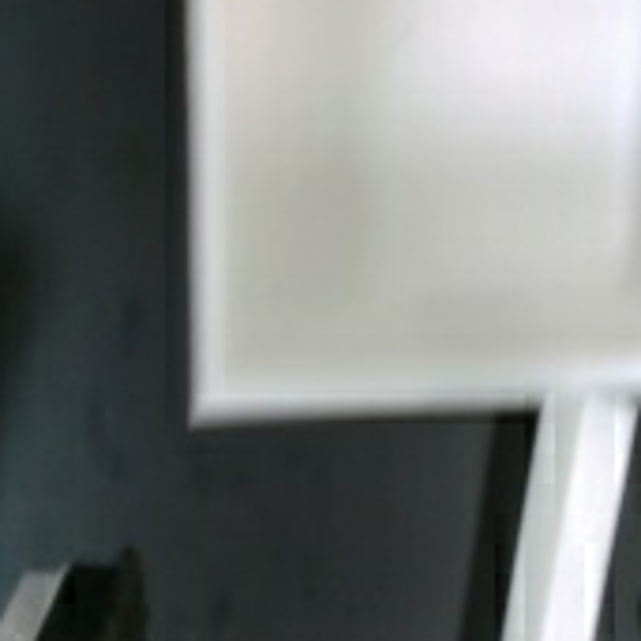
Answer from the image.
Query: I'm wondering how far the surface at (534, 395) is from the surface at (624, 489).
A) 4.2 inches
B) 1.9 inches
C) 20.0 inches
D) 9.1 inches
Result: B
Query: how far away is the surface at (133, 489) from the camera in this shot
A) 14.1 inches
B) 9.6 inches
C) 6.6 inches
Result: B
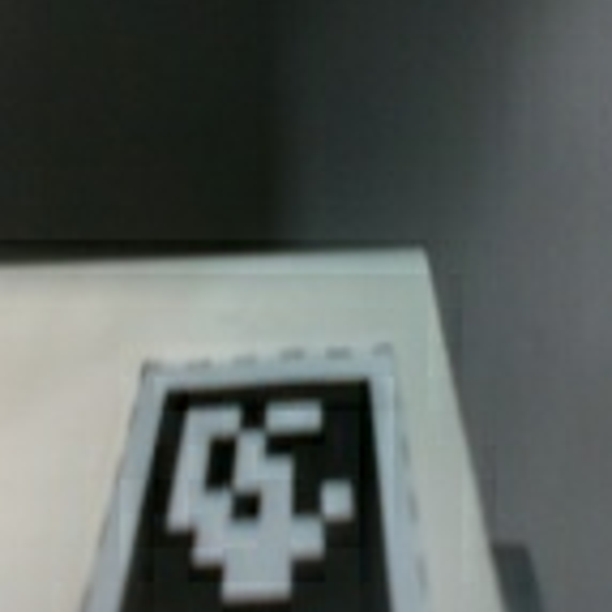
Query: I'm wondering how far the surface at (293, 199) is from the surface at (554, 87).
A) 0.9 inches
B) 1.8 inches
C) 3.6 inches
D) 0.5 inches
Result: B
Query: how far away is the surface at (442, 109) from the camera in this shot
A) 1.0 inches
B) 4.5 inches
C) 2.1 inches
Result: B
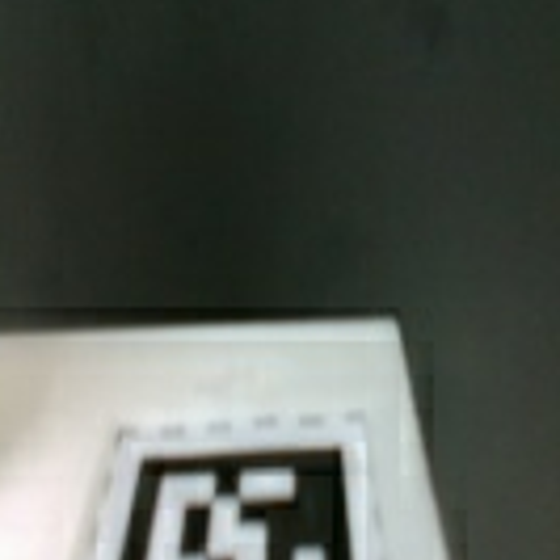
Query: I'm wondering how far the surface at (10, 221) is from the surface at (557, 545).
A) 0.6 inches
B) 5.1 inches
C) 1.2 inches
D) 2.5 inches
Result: B
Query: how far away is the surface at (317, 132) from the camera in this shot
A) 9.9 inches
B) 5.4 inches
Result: B
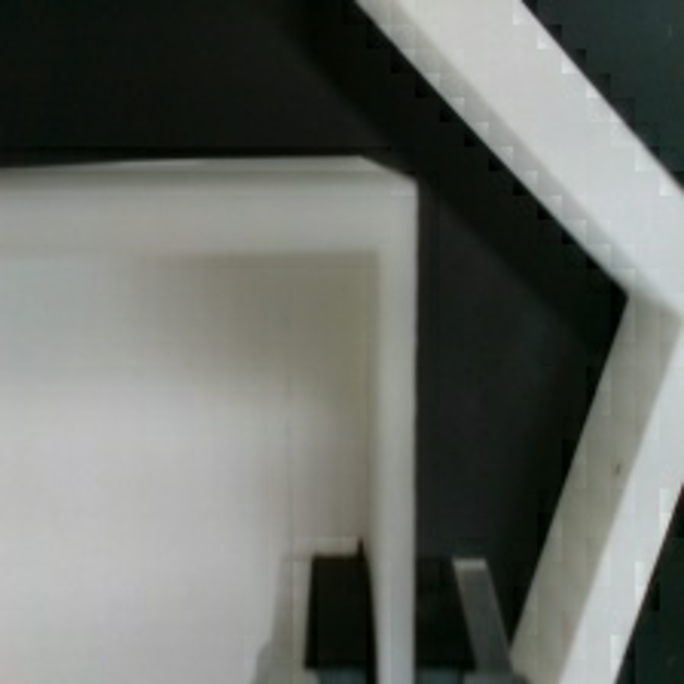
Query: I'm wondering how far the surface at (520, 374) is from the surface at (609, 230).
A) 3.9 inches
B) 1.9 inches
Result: B
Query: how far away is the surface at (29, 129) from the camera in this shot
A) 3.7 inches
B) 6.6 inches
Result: B
